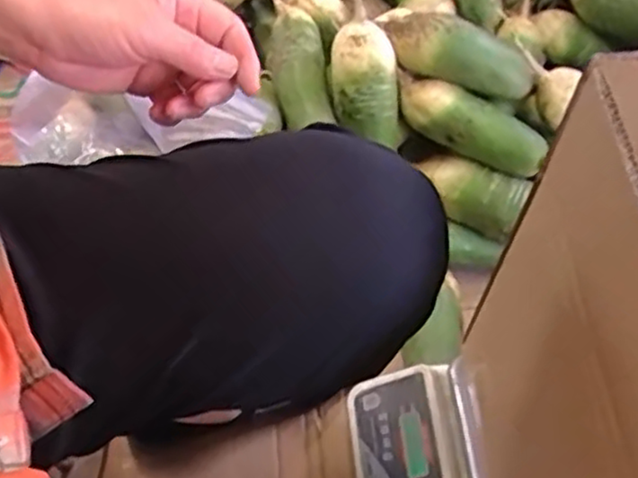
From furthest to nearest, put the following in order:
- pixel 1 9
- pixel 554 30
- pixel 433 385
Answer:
1. pixel 554 30
2. pixel 433 385
3. pixel 1 9

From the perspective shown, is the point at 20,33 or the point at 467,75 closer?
the point at 20,33

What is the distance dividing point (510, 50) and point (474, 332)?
1.030 ft

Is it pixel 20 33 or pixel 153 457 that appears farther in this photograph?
pixel 153 457

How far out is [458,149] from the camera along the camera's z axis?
76.2cm

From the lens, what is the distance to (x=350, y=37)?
728mm

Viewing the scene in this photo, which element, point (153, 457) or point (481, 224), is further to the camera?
point (481, 224)

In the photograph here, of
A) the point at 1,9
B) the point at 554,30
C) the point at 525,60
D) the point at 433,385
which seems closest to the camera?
the point at 1,9

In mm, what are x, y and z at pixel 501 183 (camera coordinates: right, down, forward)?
(193, -58, 758)

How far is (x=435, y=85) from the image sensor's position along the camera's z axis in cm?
74.4

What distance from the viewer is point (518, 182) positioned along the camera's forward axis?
2.484ft

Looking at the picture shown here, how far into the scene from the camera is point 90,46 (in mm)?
380

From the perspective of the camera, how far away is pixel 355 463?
67.7 cm

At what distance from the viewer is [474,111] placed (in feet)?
2.48

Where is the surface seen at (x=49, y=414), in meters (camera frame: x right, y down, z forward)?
(-0.145, 0.095, 0.383)

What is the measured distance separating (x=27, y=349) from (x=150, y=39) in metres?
0.18

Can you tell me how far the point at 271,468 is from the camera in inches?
27.91

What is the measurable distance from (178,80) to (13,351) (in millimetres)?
188

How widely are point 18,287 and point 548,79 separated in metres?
0.59

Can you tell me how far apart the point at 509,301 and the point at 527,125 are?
0.29 m

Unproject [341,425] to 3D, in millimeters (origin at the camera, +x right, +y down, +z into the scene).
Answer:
(22, 183, 706)

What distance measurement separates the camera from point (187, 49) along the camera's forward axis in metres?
0.39

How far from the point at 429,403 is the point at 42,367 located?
0.39m
